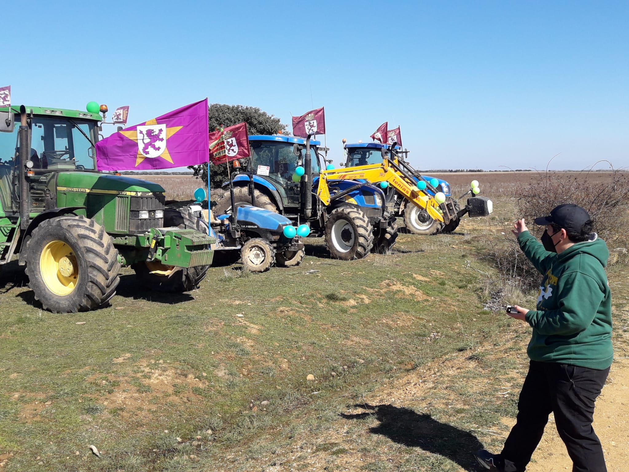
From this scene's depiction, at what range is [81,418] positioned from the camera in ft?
15.6

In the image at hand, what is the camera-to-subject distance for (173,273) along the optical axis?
852cm

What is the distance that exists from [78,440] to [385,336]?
175 inches

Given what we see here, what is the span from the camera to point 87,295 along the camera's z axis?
7234mm

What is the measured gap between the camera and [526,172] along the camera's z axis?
79.2 m

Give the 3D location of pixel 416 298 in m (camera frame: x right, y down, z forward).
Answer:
(1.71, 1.06, 9.57)

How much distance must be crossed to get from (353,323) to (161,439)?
150 inches

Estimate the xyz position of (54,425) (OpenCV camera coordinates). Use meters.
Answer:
(-2.10, 1.53, 4.58)

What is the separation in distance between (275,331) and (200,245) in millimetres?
1626

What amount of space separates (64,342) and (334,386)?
9.80 ft

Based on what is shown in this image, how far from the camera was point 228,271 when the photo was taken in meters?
10.5

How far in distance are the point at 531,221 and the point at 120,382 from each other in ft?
32.4

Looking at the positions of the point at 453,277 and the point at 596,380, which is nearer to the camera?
the point at 596,380

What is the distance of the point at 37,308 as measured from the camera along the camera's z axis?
771cm

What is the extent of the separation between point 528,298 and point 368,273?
278 cm

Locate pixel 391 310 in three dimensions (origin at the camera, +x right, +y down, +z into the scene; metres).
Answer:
(1.19, 1.15, 8.83)

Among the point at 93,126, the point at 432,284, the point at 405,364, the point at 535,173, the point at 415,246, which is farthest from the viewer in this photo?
the point at 535,173

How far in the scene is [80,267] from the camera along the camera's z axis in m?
7.25

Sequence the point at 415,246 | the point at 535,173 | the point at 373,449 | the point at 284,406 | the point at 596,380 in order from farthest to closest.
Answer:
the point at 535,173, the point at 415,246, the point at 284,406, the point at 373,449, the point at 596,380

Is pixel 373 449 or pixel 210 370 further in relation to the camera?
pixel 210 370

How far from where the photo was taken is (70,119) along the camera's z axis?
27.9 feet

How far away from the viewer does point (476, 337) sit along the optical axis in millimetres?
7871

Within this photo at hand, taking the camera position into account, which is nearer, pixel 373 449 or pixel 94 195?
pixel 373 449
